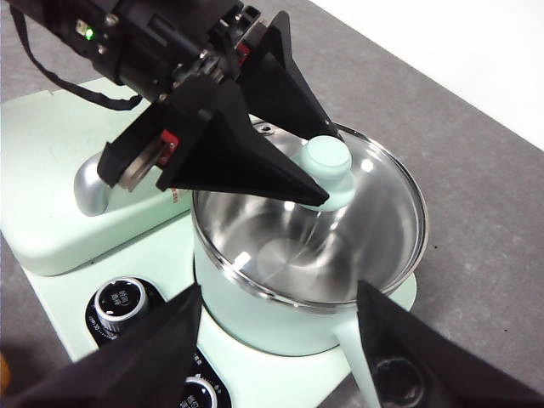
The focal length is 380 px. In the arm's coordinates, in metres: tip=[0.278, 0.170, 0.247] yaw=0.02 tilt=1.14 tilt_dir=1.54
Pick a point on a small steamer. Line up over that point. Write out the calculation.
Small steamer: at (256, 319)
Going straight down, the gripper lands: below the image
Gap right in the image ≈ 0.001 m
Gap up in the image ≈ 0.049 m
Image right, in the arm's axes = (cos(yaw), sin(yaw)) = (cos(0.02), sin(0.02)) = (1.000, 0.020)
Image up, in the arm's axes = (-sin(yaw), cos(yaw)) = (-0.020, 1.000)
Move = gap right × image right + gap up × image up = 0.001 × (1.000, 0.020) + 0.049 × (-0.020, 1.000) = (0.000, 0.049) m
Target = tip + move = (0.278, 0.170) + (0.000, 0.049) = (0.278, 0.219) m
Length of the move = √(0.000² + 0.049²) = 0.049 m
Lined up before moving (within 0.02 m)? 0.049 ≥ 0.02, so no
